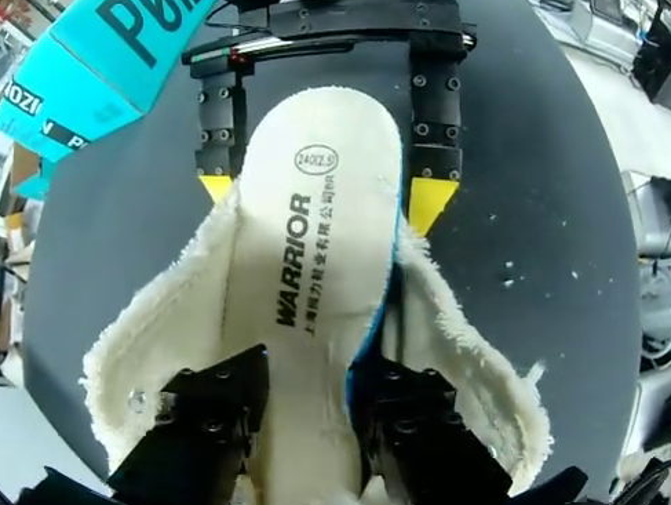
* **the point at x=459, y=266 camera depth:** 135 millimeters
* **the point at x=429, y=137 camera distance:** 104 millimeters
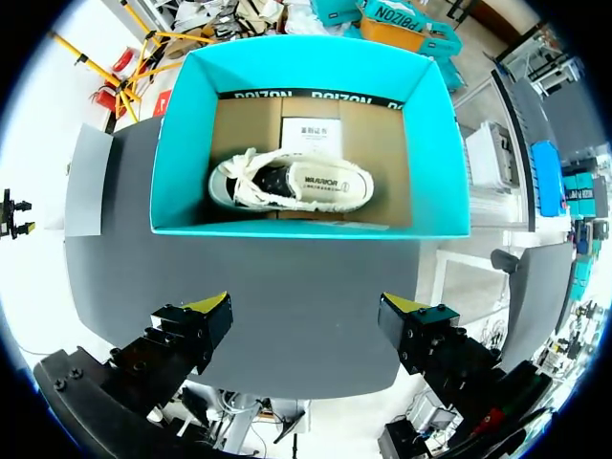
* **the point at x=279, y=134 camera depth:** 344 millimeters
* **the point at x=224, y=380 camera distance:** 352 millimeters
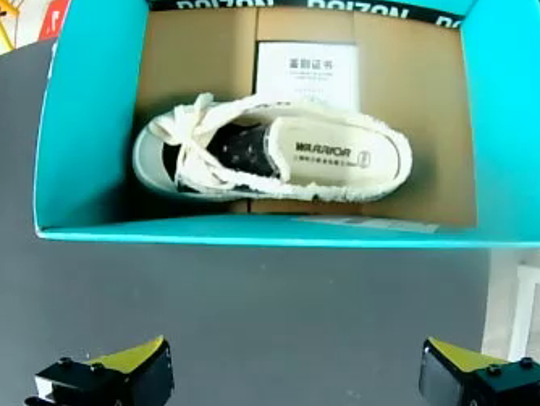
* **the point at x=172, y=196 camera depth:** 320 millimeters
* **the point at x=71, y=312 camera distance:** 361 millimeters
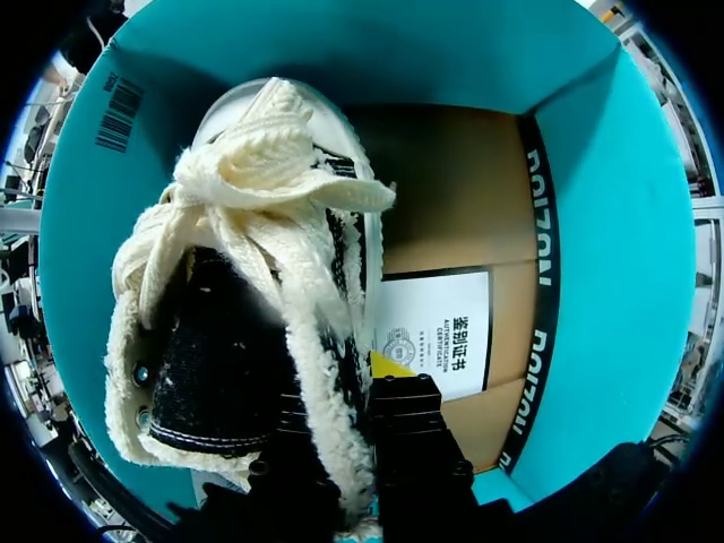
* **the point at x=492, y=361 camera depth:** 176 millimeters
* **the point at x=559, y=264 camera distance:** 139 millimeters
